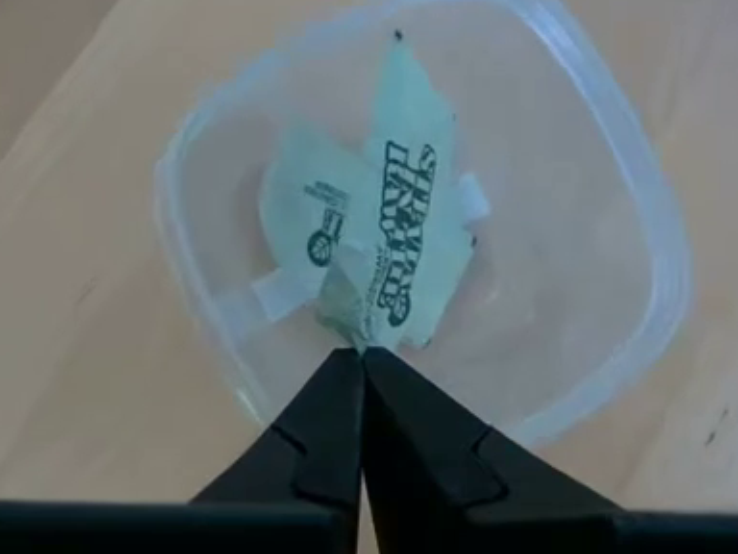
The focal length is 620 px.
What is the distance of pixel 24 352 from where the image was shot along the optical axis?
145 mm

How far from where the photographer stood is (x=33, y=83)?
14.6 cm

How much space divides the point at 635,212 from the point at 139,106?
13.7 centimetres

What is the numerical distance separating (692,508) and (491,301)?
0.282ft

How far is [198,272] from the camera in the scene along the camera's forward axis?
155mm

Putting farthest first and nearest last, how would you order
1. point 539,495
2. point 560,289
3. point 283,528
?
point 560,289 > point 539,495 > point 283,528

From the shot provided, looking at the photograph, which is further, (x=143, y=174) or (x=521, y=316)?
(x=521, y=316)

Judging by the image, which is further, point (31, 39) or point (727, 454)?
point (727, 454)

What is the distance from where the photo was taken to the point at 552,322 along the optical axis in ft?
0.581

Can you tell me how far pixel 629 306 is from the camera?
0.182 metres

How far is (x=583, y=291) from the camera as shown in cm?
17.9

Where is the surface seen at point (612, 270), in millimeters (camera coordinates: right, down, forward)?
(66, -2, 181)

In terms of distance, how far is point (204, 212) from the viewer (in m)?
0.155

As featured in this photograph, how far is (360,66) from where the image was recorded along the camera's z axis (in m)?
0.165

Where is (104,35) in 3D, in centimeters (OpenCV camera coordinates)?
(-6.8, -6.2, 15.1)

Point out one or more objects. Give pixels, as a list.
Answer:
- green-and-white packet [400, 231]
- clear bin [621, 202]

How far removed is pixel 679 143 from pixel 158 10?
0.147 meters

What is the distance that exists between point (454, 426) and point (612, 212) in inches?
4.90
